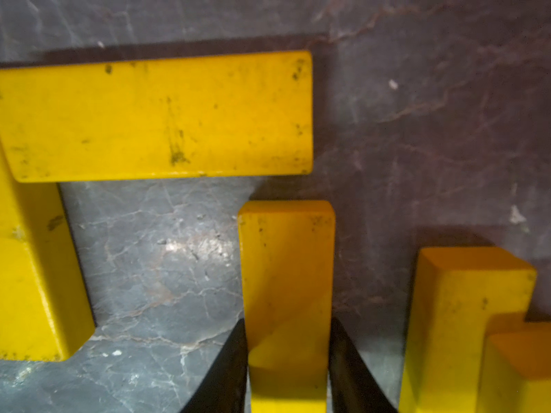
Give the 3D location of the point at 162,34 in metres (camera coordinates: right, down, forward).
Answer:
(-0.036, -0.051, 0.074)

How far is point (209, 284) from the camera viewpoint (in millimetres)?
96

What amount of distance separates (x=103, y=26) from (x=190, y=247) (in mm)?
74

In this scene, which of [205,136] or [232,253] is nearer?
[205,136]

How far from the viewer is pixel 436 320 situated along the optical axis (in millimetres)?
75

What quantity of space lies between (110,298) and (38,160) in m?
0.057

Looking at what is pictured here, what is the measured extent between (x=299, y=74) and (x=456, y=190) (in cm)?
6.6

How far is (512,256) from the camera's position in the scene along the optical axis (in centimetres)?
7.5

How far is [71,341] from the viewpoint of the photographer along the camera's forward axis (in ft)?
0.310

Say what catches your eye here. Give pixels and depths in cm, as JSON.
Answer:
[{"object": "yellow plank", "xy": [286, 257], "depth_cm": 7.5}]

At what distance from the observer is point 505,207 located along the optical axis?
0.079 metres

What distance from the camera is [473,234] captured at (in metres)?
0.082

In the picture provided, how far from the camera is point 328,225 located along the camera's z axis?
7.1 centimetres

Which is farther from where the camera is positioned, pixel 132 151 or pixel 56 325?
pixel 56 325

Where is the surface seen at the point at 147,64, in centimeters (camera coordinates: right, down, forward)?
(-3.4, -3.5, 6.3)

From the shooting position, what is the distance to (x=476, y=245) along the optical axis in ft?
0.270

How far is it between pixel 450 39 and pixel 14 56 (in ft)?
0.458
